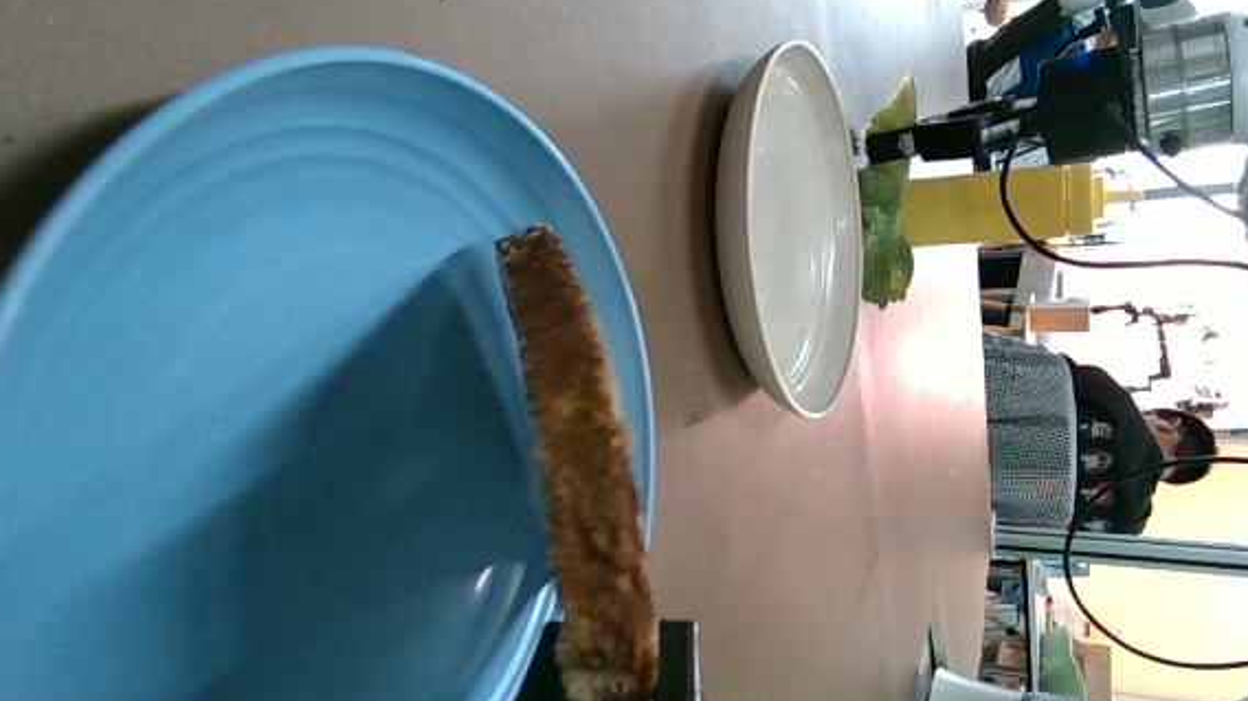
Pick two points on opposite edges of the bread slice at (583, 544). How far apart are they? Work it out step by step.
Physical size ≈ 1.4 cm
Edges: (551, 549), (642, 537)
Size in the image = √((642 - 551)² + (549 - 537)²) = 92 px
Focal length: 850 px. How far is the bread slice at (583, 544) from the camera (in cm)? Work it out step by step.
Distance from the camera = focal length · physical size / size in the image = 850 · 1.4 / 92 = 12.9 cm
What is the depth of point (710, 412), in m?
0.394
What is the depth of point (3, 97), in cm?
13.9
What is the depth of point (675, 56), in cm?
36.6
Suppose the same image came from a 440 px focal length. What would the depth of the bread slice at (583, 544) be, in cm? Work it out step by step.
Distance from the camera = focal length · physical size / size in the image = 440 · 1.4 / 92 = 6.7 cm
